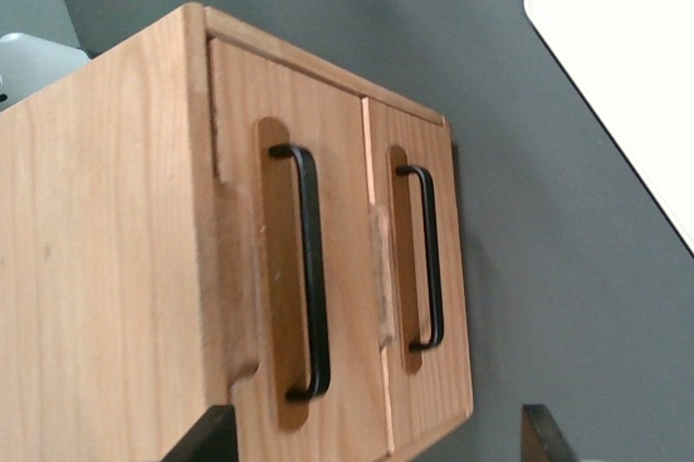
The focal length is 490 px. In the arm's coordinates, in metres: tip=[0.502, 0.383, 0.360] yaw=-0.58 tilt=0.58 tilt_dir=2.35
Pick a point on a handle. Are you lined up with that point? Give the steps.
Handle: pixel (304, 162)
Going straight down, the gripper lands at: (605, 295)
Gap right in the picture: about -0.135 m
Gap up in the picture: about 0.109 m
Picture right, in the arm's axes = (cos(yaw), sin(yaw)) = (cos(-0.58), sin(-0.58)) = (0.836, -0.548)
Picture up, in the arm's axes = (-sin(yaw), cos(yaw)) = (0.548, 0.836)
Move = gap right * picture right + gap up * picture up = -0.135 * (0.836, -0.548) + 0.109 * (0.548, 0.836) = (-0.053, 0.165) m
New position = tip + move = (0.502, 0.383) + (-0.053, 0.165) = (0.449, 0.548) m
Length of the move = sqrt((-0.053)^2 + 0.165^2) = 0.173 m
Lined up (within 0.02 m)? 0.173 >= 0.02, so no
